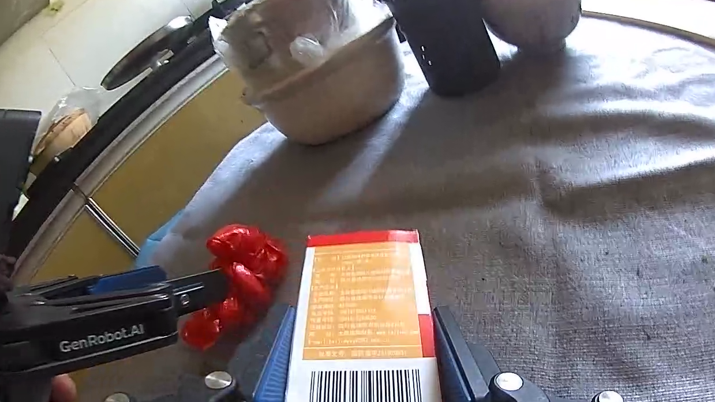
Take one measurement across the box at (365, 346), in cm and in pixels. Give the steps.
Physical span ≈ 4.2 cm
Opposite edges: (289, 350), (435, 343)
Span in pixels = √((435 - 289)² + (350 - 343)²) = 146 px
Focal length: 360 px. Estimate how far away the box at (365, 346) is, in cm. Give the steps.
Distance = focal length · physical span / span in pixels = 360 · 4.2 / 146 = 10.4 cm
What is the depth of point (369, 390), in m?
0.09
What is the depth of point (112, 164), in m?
0.42
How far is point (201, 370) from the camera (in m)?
0.20
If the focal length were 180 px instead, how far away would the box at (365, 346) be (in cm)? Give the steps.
Distance = focal length · physical span / span in pixels = 180 · 4.2 / 146 = 5.2 cm
